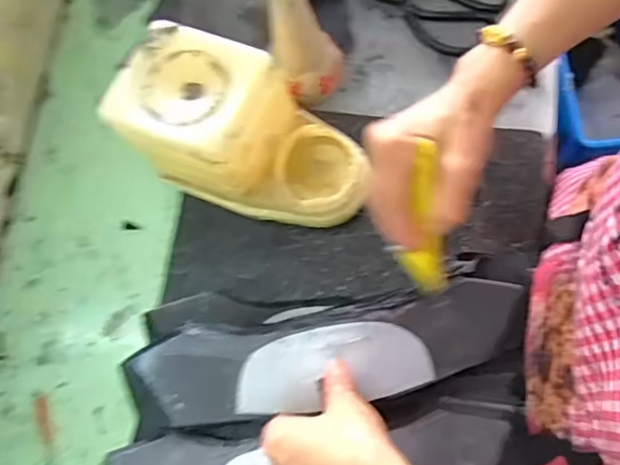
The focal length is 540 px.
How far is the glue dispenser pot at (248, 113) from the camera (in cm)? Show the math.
Endpoints: (128, 58), (359, 210)
Real span ~ 22.7 cm
Apparent span = sqrt((359 - 128)**2 + (210 - 58)**2) = 277 px
Depth = focal length * real span / apparent span = 540 * 22.7 / 277 = 44.3 cm
